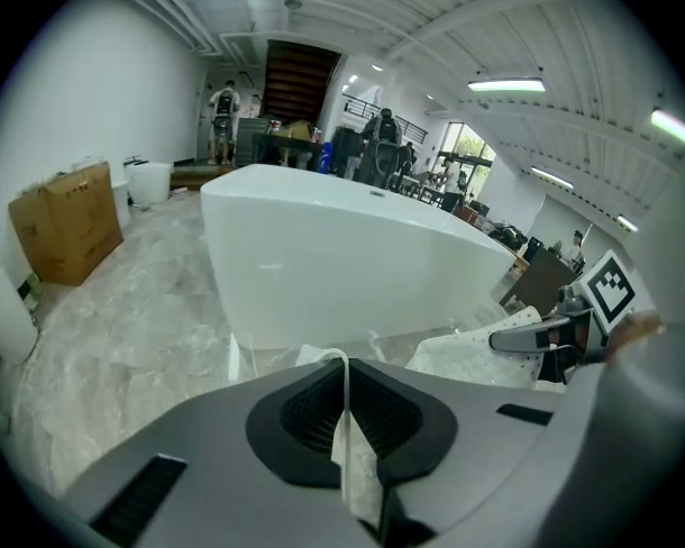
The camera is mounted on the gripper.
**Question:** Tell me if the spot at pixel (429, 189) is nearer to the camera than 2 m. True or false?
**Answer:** false

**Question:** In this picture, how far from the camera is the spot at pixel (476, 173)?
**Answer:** 4.971 m

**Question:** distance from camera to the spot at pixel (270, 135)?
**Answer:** 1.922 m

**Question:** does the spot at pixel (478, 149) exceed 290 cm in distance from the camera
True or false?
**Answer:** true

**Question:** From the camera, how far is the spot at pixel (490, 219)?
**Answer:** 4.906 m

